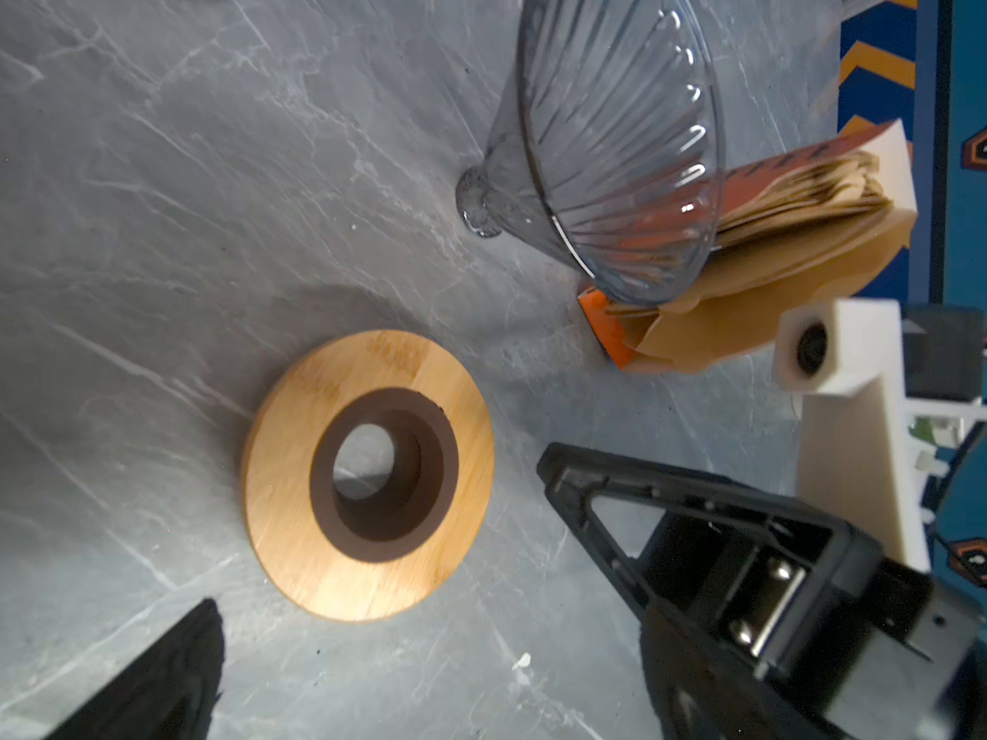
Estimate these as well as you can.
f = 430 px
Q1. 3 centimetres forward along the gripper axis — would that still leave it short of the tape roll at (353, 557)? Reply YES or NO.
A1. YES

Q2. Tell me which way, left or right, the TCP should go for the tape roll at (353, 557).
A2. left

